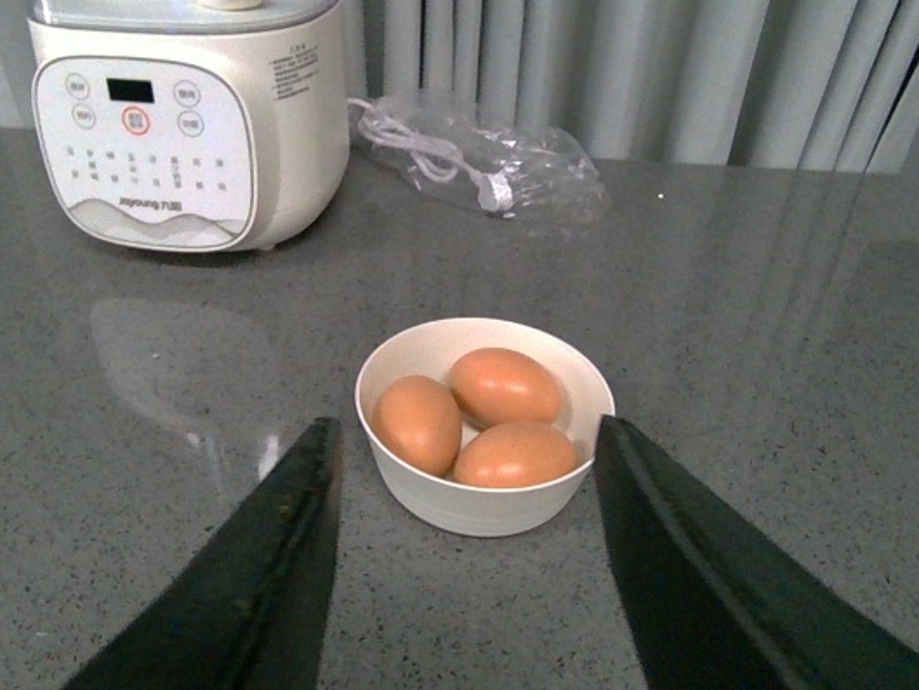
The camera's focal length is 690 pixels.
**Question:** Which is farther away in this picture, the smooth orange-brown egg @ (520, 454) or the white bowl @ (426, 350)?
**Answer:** The white bowl

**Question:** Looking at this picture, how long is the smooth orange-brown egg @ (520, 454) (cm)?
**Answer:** 5.0 cm

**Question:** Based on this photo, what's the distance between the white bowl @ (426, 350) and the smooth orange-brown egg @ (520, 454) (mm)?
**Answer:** 87 mm

